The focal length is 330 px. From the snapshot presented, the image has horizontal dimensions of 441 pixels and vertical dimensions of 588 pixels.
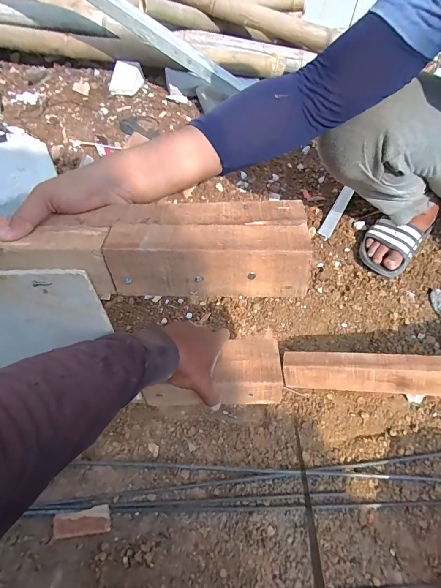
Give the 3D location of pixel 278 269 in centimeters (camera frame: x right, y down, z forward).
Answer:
(5.2, -2.2, 29.8)

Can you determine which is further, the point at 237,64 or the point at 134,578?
the point at 237,64

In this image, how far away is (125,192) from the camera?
0.34m

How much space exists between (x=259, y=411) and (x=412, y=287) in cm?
45.7

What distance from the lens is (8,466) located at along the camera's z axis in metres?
0.22

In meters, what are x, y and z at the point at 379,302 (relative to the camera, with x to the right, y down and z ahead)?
(0.347, 0.019, 0.713)

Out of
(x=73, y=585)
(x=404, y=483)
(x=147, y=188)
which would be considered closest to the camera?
(x=147, y=188)

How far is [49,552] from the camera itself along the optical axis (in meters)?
0.49

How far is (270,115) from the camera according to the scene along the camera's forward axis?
1.344ft

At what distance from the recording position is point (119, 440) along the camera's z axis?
56.8 centimetres

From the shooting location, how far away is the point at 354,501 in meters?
0.54

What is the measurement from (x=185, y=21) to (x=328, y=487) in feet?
3.92

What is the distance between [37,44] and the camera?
99.0 cm

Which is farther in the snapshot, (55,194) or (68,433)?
(55,194)

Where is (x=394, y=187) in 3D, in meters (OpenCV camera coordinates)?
(0.289, -0.177, 0.545)

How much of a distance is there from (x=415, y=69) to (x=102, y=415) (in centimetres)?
54.2

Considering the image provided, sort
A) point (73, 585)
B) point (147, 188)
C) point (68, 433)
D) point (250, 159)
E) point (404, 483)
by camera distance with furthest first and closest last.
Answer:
1. point (404, 483)
2. point (73, 585)
3. point (250, 159)
4. point (147, 188)
5. point (68, 433)

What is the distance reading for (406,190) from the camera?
57.4 cm

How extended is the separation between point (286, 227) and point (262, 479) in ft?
1.45

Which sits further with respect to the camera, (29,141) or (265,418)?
(29,141)

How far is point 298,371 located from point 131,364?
0.37m

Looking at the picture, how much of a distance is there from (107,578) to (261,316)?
0.49 meters

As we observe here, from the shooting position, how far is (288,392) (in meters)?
0.62
